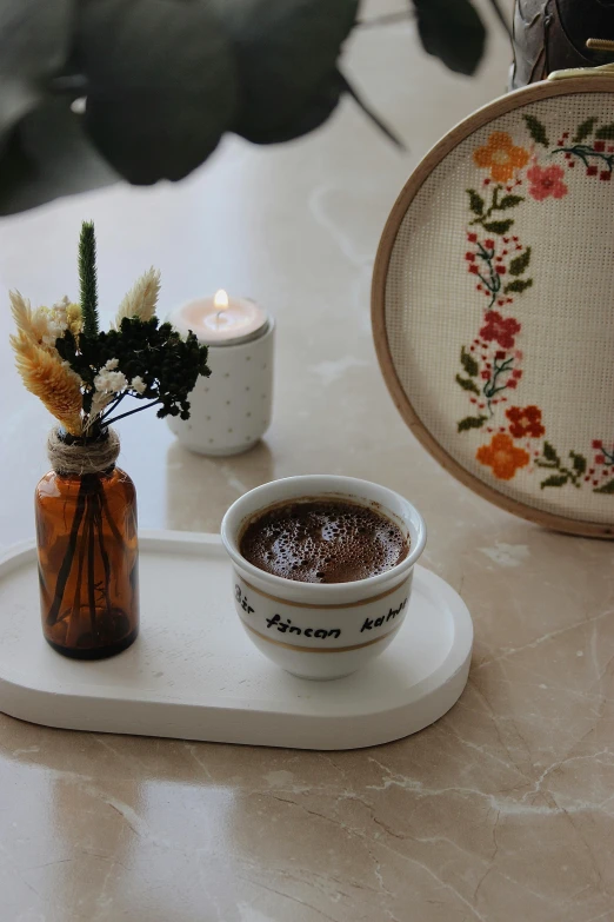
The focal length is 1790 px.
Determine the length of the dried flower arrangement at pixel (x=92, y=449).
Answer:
About 15 centimetres
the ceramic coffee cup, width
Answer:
About 7 centimetres
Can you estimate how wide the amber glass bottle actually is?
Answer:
About 3 centimetres
